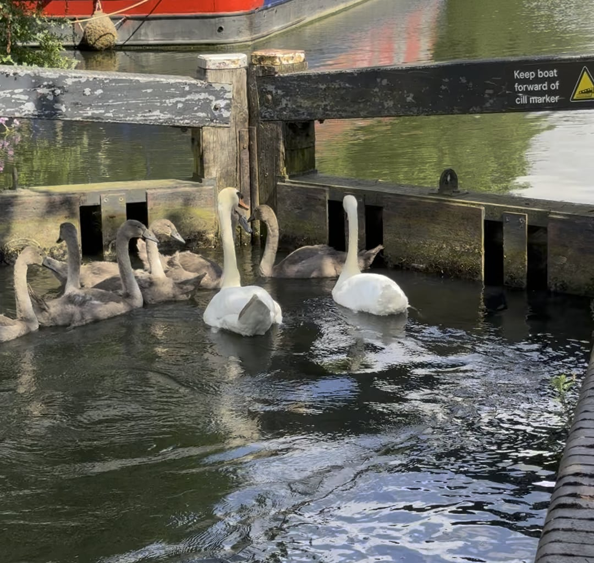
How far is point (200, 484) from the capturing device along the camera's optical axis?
578 centimetres

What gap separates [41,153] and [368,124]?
4.96 metres

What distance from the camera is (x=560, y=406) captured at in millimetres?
6566

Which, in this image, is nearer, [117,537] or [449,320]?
[117,537]

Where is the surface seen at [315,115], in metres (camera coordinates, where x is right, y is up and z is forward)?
(0.17, 1.51, 10.23)

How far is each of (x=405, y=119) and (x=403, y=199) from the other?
780 centimetres

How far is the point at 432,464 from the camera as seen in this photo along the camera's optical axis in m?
5.89

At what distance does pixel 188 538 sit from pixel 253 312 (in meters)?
3.00

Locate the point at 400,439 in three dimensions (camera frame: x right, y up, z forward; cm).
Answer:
(58, -88, 625)

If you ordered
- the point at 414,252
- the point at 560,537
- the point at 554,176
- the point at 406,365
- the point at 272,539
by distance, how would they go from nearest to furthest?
1. the point at 560,537
2. the point at 272,539
3. the point at 406,365
4. the point at 414,252
5. the point at 554,176

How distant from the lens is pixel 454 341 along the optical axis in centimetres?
801

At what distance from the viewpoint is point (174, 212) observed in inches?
422

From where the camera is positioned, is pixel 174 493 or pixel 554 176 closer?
pixel 174 493

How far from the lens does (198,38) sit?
88.2ft

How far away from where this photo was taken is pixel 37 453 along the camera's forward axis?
6.27 m

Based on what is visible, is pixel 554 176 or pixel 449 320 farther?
pixel 554 176

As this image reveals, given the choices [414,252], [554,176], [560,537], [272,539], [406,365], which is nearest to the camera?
[560,537]

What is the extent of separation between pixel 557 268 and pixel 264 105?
3207 mm

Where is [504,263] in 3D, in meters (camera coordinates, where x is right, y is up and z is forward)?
(1.72, 0.15, 9.33)

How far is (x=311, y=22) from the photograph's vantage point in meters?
30.9

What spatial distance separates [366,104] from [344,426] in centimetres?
410

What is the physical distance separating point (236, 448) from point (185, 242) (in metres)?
4.63

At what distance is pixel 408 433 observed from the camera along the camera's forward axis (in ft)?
20.8
